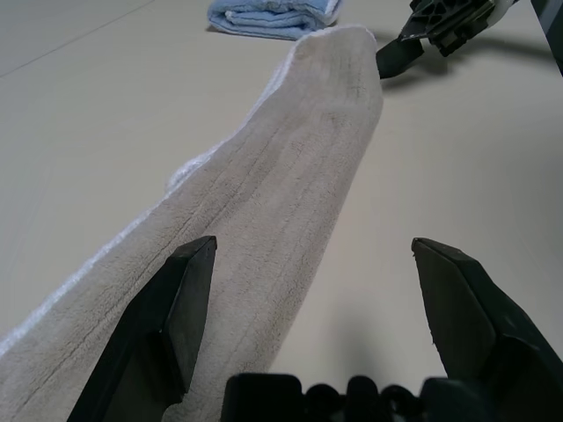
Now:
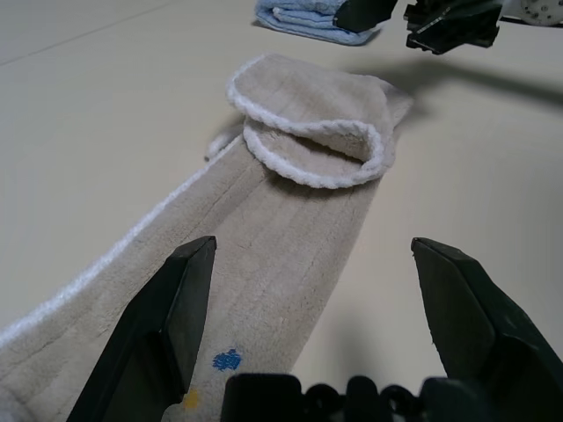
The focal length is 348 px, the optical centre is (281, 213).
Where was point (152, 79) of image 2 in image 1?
[112, 100]
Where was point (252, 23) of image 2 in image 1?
[207, 29]
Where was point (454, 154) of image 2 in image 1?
[421, 135]
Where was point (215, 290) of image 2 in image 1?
hidden
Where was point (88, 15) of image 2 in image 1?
[36, 41]
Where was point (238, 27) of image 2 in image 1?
[193, 35]
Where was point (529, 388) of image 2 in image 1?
on the gripper
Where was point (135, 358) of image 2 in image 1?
on the gripper
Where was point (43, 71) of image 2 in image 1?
out of view
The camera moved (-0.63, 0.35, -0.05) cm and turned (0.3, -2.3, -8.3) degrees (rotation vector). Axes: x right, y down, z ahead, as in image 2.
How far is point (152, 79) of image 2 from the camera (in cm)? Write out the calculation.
Same point in image 1: (112, 100)
Lens distortion: small
With the camera's turn undone = (112, 100) rotated by (-0.3, 2.3, 8.3) degrees = (147, 82)
Shift in x = 147 − 152 = -5 px, too small to triangulate
Depth by eye ≈ 36.8 cm
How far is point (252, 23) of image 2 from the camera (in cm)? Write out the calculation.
Same point in image 1: (207, 29)
Lens distortion: small
With the camera's turn undone = (207, 29) rotated by (-0.3, 2.3, 8.3) degrees = (248, 25)
Shift in x = 248 − 252 = -4 px, too small to triangulate
Depth by eye ≈ 51.3 cm
